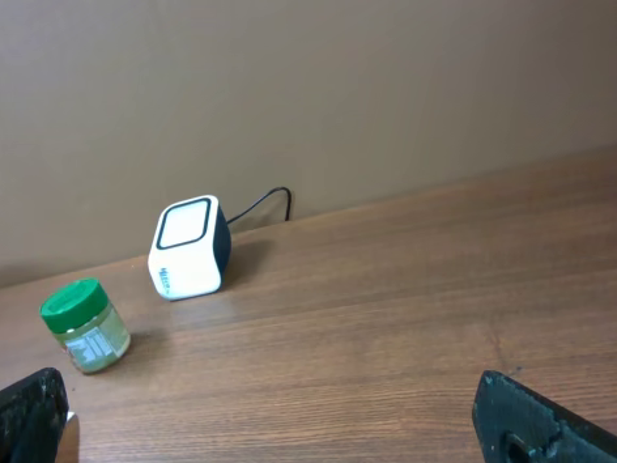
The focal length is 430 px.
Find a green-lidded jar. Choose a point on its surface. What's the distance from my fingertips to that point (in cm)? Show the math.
Where the fingertips would meet: at (269, 389), depth ≈ 9.5 cm
Green-lidded jar: at (86, 325), depth ≈ 43.1 cm
Ahead = object depth - fingertip depth = 43.1 - 9.5 = 33.6 cm
Right of the fingertips ≈ -18.7 cm
Down from the fingertips ≈ 5.8 cm
Distance = √(ahead² + right² + down²) = √(33.6² + (-18.7)² + 5.8²) = 38.9 cm
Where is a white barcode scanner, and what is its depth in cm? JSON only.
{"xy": [188, 246], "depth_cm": 51.6}
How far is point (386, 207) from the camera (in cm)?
58.3
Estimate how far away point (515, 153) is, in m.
0.56
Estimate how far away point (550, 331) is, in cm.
31.6
